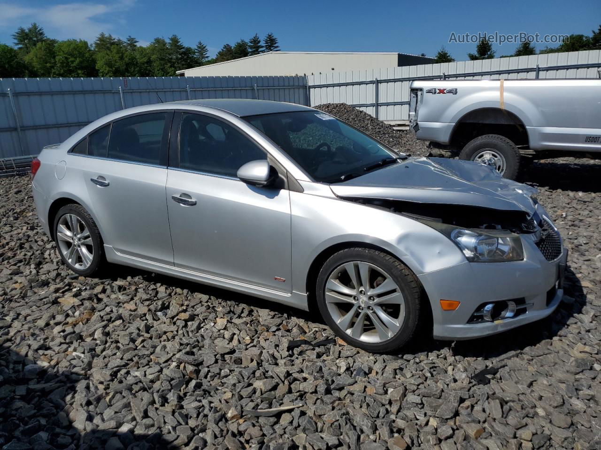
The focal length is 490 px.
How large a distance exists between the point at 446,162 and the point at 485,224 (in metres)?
1.24

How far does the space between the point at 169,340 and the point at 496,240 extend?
242 centimetres

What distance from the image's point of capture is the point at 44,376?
3.28m

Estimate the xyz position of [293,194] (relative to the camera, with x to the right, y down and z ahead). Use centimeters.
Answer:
(-5, -21, 343)

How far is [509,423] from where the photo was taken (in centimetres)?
267

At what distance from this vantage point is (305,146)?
12.6ft

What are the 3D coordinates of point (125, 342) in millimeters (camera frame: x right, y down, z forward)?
(-1296, 873, 3650)

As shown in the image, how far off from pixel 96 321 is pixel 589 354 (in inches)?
143

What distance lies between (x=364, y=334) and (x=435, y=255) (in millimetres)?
777

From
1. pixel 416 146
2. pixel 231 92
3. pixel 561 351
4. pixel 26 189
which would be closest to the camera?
pixel 561 351

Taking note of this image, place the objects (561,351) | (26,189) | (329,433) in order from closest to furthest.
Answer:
(329,433), (561,351), (26,189)

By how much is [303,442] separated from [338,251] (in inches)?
47.7

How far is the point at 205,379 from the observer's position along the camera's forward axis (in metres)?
3.20

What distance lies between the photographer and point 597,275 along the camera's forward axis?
14.6ft

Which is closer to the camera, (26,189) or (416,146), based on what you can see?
(26,189)

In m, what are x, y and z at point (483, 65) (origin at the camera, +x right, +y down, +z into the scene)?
(6.52, -5.67, 17.58)

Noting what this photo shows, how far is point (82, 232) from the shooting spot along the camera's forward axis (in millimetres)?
4672

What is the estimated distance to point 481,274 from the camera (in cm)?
297

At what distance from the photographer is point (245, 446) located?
2613mm

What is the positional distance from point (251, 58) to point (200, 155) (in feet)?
188

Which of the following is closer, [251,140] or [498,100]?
[251,140]

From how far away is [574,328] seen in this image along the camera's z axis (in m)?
3.56

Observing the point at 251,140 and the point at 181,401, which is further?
the point at 251,140
